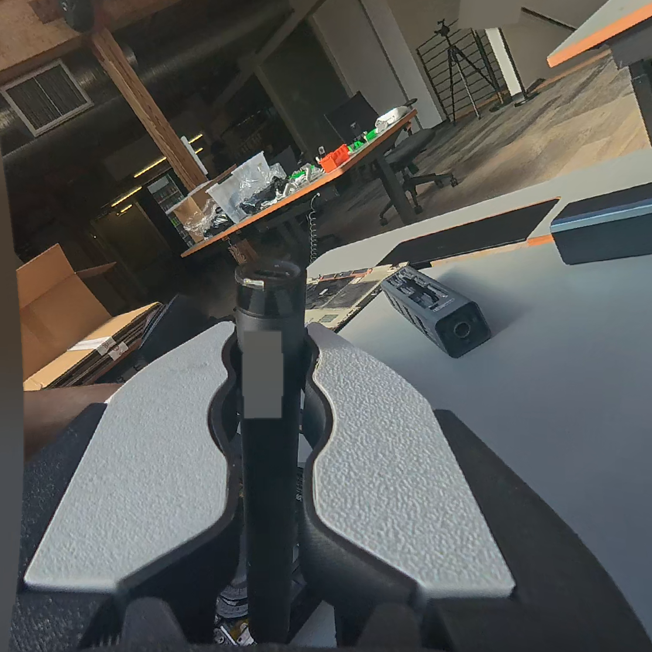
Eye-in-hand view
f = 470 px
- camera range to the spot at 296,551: 25.3 centimeters
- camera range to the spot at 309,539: 7.2 centimeters
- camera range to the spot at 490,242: 59.2 centimeters
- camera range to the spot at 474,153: 473.4 centimeters
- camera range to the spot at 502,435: 31.2 centimeters
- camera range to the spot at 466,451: 8.7 centimeters
